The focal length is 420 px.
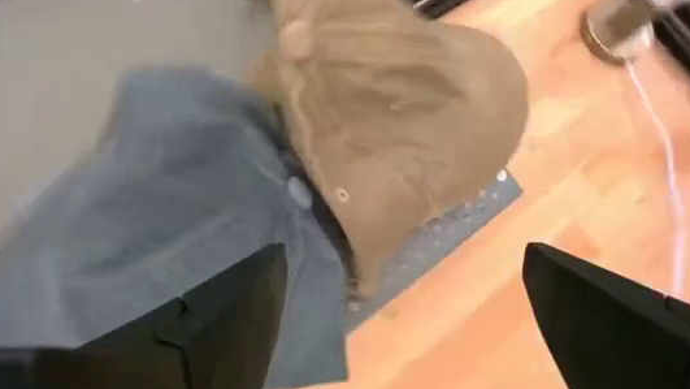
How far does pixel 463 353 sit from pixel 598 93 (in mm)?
385

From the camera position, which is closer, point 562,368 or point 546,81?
point 562,368

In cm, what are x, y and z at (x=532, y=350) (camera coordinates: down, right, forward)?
(17.2, 20.7, 45.6)

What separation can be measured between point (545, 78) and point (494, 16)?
0.108 m

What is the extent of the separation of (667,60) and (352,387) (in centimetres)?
61.0

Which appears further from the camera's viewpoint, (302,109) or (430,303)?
(430,303)

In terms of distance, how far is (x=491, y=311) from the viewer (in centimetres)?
46.0

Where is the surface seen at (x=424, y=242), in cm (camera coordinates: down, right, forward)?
(3.7, 6.2, 32.8)

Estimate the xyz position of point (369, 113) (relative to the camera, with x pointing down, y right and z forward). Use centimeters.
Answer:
(-4.0, 1.2, 20.7)

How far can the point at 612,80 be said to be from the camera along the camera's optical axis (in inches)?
21.66

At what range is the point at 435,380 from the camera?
0.437 meters

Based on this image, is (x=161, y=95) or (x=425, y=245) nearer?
(x=161, y=95)

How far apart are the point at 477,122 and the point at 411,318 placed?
0.250 metres

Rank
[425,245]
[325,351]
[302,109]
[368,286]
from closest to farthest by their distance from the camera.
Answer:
[302,109]
[325,351]
[368,286]
[425,245]

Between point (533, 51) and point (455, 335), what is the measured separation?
37.9 cm

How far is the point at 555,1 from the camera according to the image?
56.3 centimetres

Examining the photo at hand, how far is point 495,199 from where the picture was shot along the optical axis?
1.121 ft

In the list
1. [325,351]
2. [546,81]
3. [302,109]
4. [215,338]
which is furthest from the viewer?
[546,81]

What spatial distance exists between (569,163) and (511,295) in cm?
18.8

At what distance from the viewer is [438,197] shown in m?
0.253

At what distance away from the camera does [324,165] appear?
0.198 meters

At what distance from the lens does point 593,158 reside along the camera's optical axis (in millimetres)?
521

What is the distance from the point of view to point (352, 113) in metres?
0.201
